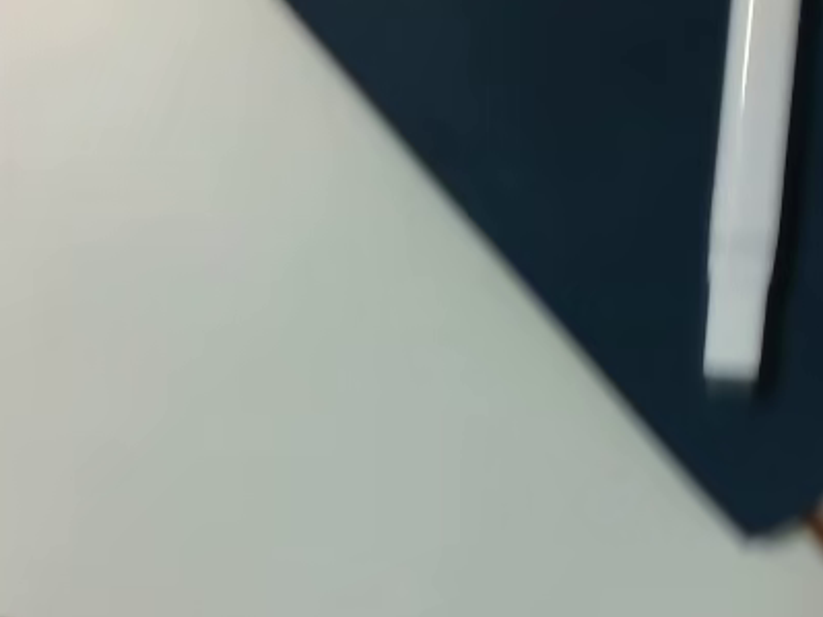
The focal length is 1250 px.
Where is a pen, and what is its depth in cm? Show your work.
Position in the image: (753, 155)
Edge pixels: (719, 132), (787, 138)
Span in pixels = sqrt((787 - 719)^2 + (138 - 132)^2) = 68 px
Actual span ≈ 1.6 cm
Depth = focal length * actual span / span in pixels = 1250 * 1.6 / 68 = 29.4 cm
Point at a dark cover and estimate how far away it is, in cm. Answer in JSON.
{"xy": [636, 155], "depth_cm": 31.8}
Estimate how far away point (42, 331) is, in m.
0.354
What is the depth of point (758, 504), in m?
0.330
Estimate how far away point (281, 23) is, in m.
0.337
